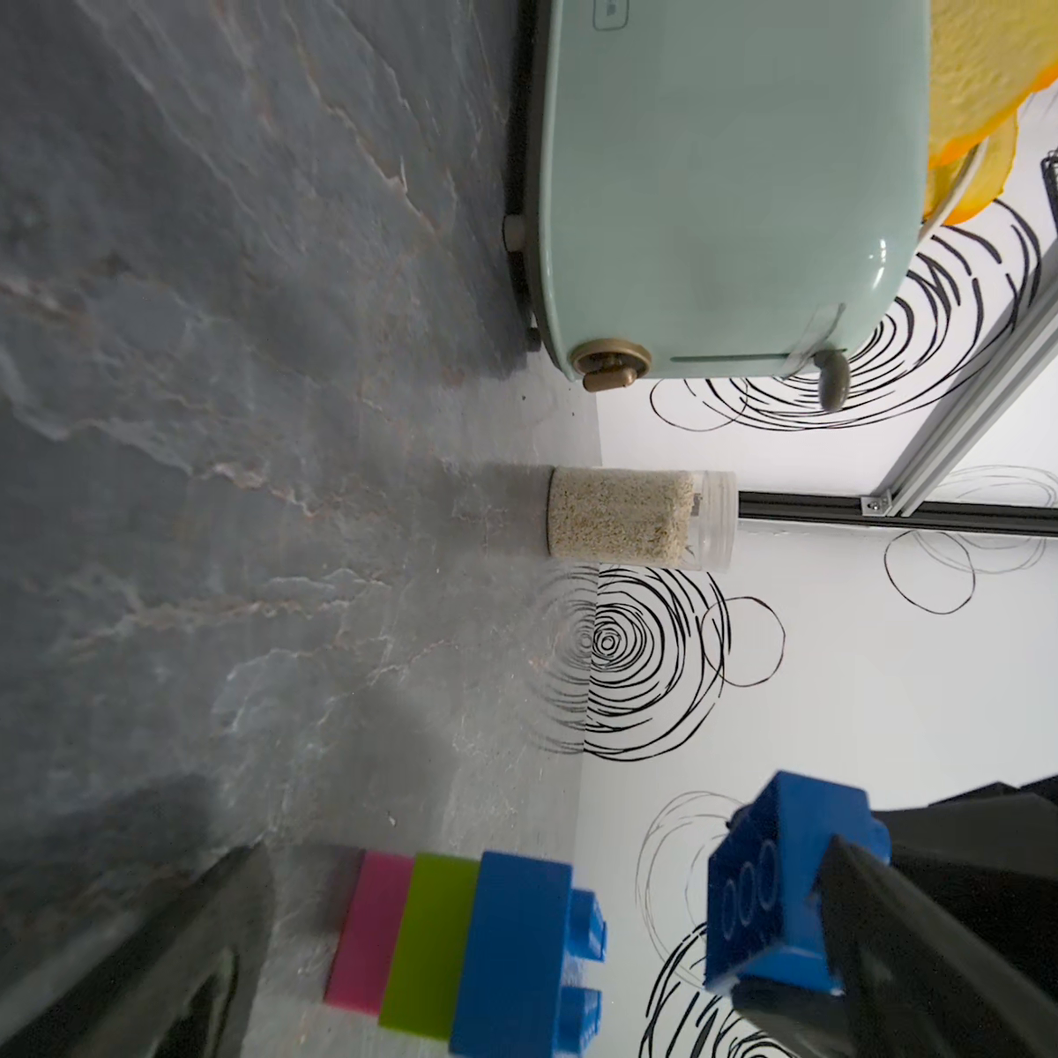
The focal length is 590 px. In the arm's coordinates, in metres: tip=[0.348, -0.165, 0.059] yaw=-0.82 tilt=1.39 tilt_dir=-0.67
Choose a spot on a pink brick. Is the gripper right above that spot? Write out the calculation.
Pink brick: at (355, 989)
Spot straight below the gripper: (236, 823)
Offset right in the picture ≈ 0.018 m
Offset up in the picture ≈ -0.062 m
Picture right, in the arm's axes = (cos(yaw), sin(yaw)) = (cos(-0.82), sin(-0.82)) = (0.682, -0.731)
Picture up, in the arm's axes = (-sin(yaw), cos(yaw)) = (0.731, 0.682)
Move = offset right × picture right + offset up × picture up = 0.018 × (0.682, -0.731) + (-0.062) × (0.731, 0.682) = (-0.033, -0.055) m
Target = tip + move = (0.348, -0.165) + (-0.033, -0.055) = (0.315, -0.220) m
Length of the move = √((-0.033)² + (-0.055)²) = 0.064 m
Lined up (within 0.02 m)? 0.064 ≥ 0.02, so no
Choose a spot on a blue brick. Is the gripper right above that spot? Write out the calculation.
Blue brick: at (761, 875)
Spot straight below the gripper: (236, 823)
Offset right in the picture ≈ 0.030 m
Offset up in the picture ≈ -0.025 m
Picture right, in the arm's axes = (cos(yaw), sin(yaw)) = (cos(-0.82), sin(-0.82)) = (0.682, -0.731)
Picture up, in the arm's axes = (-sin(yaw), cos(yaw)) = (0.731, 0.682)
Move = offset right × picture right + offset up × picture up = 0.030 × (0.682, -0.731) + (-0.025) × (0.731, 0.682) = (0.002, -0.039) m
Target = tip + move = (0.348, -0.165) + (0.002, -0.039) = (0.350, -0.204) m
Length of the move = √(0.002² + (-0.039)²) = 0.039 m
Lined up (within 0.02 m)? 0.039 ≥ 0.02, so no
